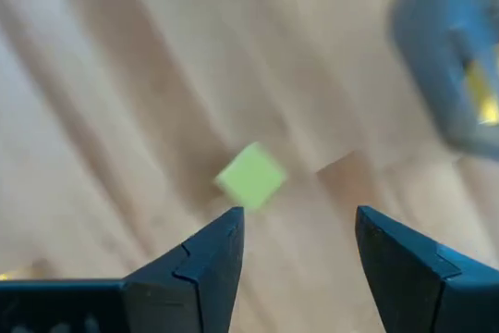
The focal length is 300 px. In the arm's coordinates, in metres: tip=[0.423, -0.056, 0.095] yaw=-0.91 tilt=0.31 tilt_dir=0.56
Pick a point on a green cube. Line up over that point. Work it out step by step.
Green cube: pixel (251, 176)
Where the gripper would land: (285, 186)
Error right in the image ~ -0.023 m
Error up in the image ~ 0.010 m
Image right, in the arm's axes = (cos(yaw), sin(yaw)) = (cos(-0.91), sin(-0.91)) = (0.614, -0.790)
Image up, in the arm's axes = (-sin(yaw), cos(yaw)) = (0.790, 0.614)
Move = error right * image right + error up * image up = -0.023 * (0.614, -0.790) + 0.010 * (0.790, 0.614) = (-0.006, 0.024) m
Target = tip + move = (0.423, -0.056) + (-0.006, 0.024) = (0.417, -0.032) m
Distance to move = sqrt((-0.006)**2 + 0.024**2) = 0.025 m
Lined up already (within 0.02 m)? 0.025 >= 0.02, so no
